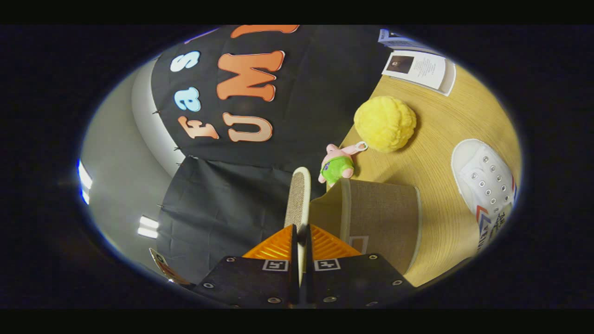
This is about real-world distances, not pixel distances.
[INFO] the point at x=304, y=133 to the point at x=428, y=134 straight line: 0.684 m.
[INFO] the point at x=283, y=194 to the point at x=403, y=127 straight line: 1.016 m.
[INFO] the point at x=248, y=116 to the point at x=196, y=172 straight line: 0.708 m.
[INFO] the point at x=206, y=268 depth value: 0.639 m.
